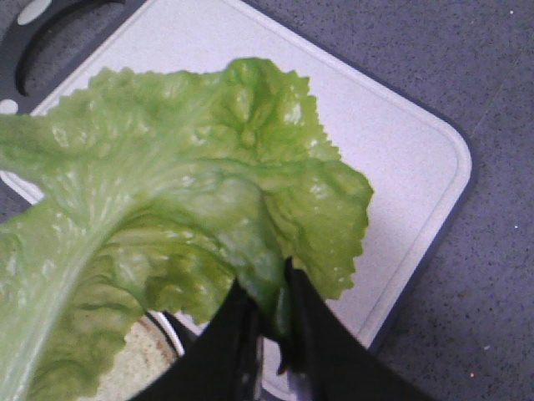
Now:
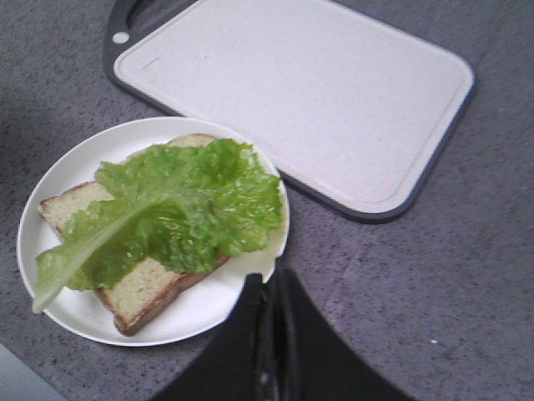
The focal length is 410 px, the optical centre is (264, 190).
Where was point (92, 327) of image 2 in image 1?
out of view
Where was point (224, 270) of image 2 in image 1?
out of view
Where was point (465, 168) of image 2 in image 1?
[439, 325]
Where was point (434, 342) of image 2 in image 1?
out of view
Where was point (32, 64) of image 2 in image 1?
out of view
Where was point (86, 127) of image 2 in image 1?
out of view
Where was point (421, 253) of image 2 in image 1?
out of view
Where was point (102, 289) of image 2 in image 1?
out of view
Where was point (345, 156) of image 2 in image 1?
hidden
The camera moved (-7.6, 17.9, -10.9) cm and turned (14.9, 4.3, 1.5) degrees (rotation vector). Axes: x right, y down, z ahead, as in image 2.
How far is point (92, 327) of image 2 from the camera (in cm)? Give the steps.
Match in image 1: out of view, so can't triangulate
Estimated depth ~ 25.4 cm
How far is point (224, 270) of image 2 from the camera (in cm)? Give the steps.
Match in image 1: out of view, so can't triangulate
Estimated depth ~ 28.6 cm
